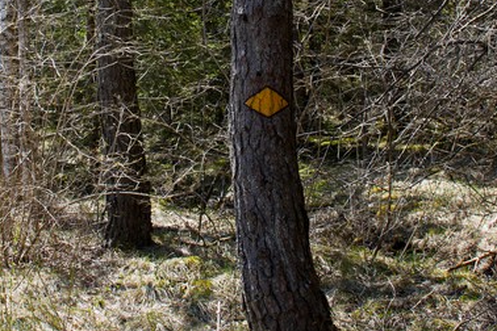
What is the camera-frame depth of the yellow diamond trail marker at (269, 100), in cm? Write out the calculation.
Edges: (245, 101), (288, 105)
Physical span across the view ≈ 28.3 cm
Span in the image = √((288 − 245)² + (105 − 101)²) = 43 px
Focal length ≈ 810 px
Distance = focal length × physical span ÷ span in the image = 810 × 28.3 ÷ 43 = 533.1 cm
